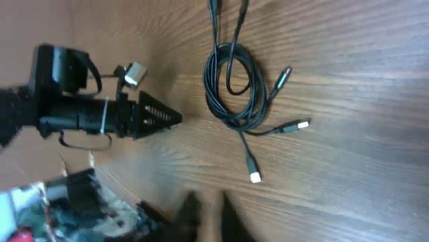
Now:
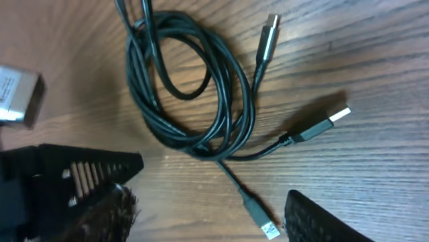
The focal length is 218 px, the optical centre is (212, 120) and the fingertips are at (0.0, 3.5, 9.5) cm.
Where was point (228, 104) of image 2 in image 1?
[253, 104]
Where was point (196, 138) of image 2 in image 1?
[231, 116]
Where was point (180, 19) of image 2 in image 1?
[243, 52]
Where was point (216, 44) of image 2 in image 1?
[257, 72]
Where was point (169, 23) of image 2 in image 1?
[238, 53]
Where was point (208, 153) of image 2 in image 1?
[235, 125]
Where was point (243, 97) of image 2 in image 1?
[261, 102]
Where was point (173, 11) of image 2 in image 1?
[240, 46]
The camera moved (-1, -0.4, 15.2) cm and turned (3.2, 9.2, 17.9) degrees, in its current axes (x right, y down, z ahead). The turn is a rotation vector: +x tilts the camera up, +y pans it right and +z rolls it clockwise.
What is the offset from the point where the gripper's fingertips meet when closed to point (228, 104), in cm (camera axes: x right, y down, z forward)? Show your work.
Match in image 1: (253, 104)
Lens distortion: small
Without the rotation = (253, 104) rotated by (-3.2, -9.2, -17.9) degrees = (213, 110)
Shift in x = 213 − 228 = -15 px
Pixels from centre = 213 − 212 = 1 px
Depth = (focal length × move right − pixels from centre × move ahead) ÷ shift = (218 × (-1) − 1 × 15.2) ÷ (-15) = (-218 − 15.2) ÷ (-15) = -233.2 ÷ (-15) = 15.5 cm
Right of the camera = (x − centre x) × depth ÷ focal length = (228 − 212) × 15.5 ÷ 218 = 1.1 cm
Down from the camera = (y − centre y) × depth ÷ focal length = (104 − 120) × 15.5 ÷ 218 = -1.1 cm
From the fingertips = (right, down, depth) − fingertips = (1.1, -1.1, 15.5) − (0.0, 3.5, 9.5) = (1.1, -4.6, 6.0) cm
Between the fingers? no
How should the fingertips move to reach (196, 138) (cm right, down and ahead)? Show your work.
Match in image 1: (231, 116)
Lens distortion: small, but there's too little parallax to triangulate reliably
Estimated depth ≈ 18.9 cm
Right of the camera = (x − centre x) × depth ÷ focal length = (196 − 212) × 18.9 ÷ 218 = -1.4 cm
Down from the camera = (y − centre y) × depth ÷ focal length = (138 − 120) × 18.9 ÷ 218 = 1.6 cm
From the fingertips = (right, down, depth) − fingertips = (-1.4, 1.6, 18.9) − (0.0, 3.5, 9.5) = (-1.4, -1.9, 9.4) cm
Between the fingers? no
